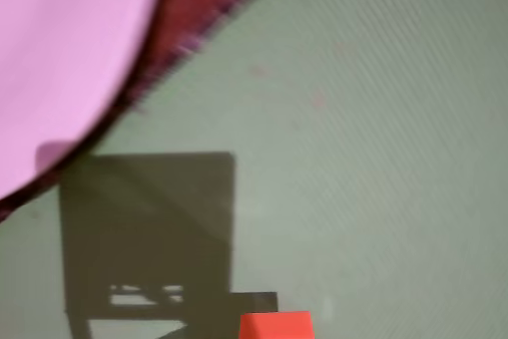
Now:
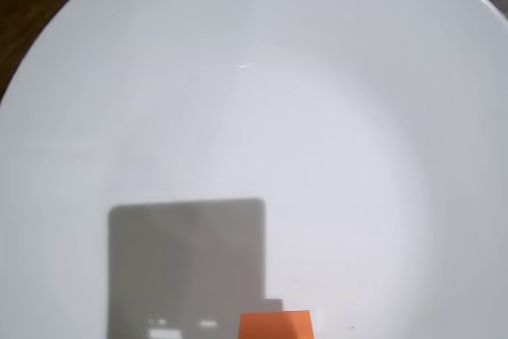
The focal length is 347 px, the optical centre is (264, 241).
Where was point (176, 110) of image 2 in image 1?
out of view
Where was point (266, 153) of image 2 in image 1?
out of view
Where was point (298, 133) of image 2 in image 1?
out of view
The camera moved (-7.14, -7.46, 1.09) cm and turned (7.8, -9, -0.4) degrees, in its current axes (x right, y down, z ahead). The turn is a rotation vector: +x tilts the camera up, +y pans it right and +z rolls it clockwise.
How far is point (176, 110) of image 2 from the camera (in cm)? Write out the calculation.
In image 1: out of view, so can't triangulate
Estimated depth ~ 13.9 cm
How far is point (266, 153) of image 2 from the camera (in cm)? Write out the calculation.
In image 1: out of view, so can't triangulate
Estimated depth ~ 13.0 cm
